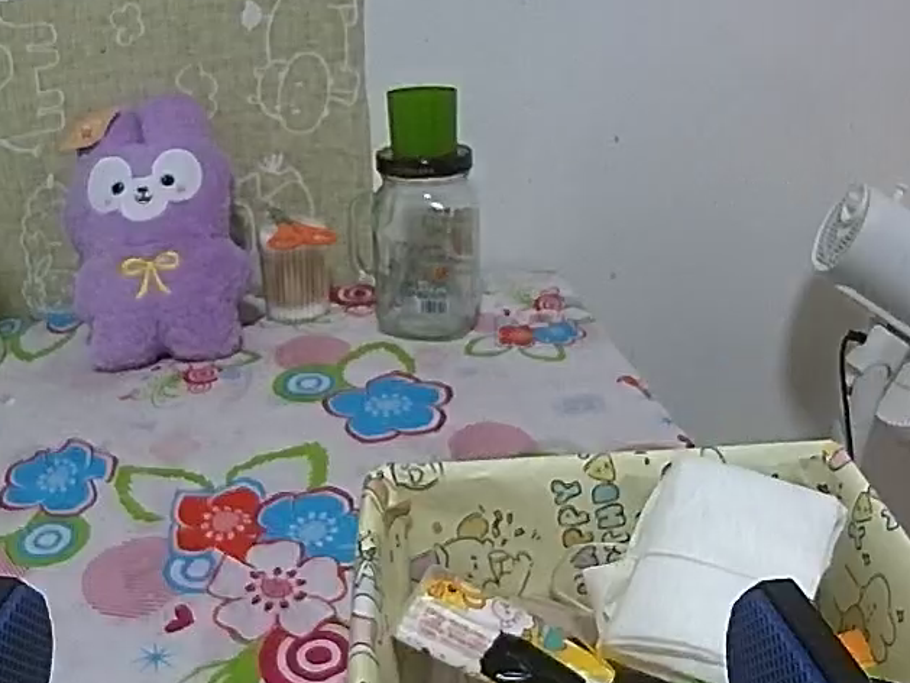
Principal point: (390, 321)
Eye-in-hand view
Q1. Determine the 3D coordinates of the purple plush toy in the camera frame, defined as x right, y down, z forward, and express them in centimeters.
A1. (-18.2, -10.2, 66.1)

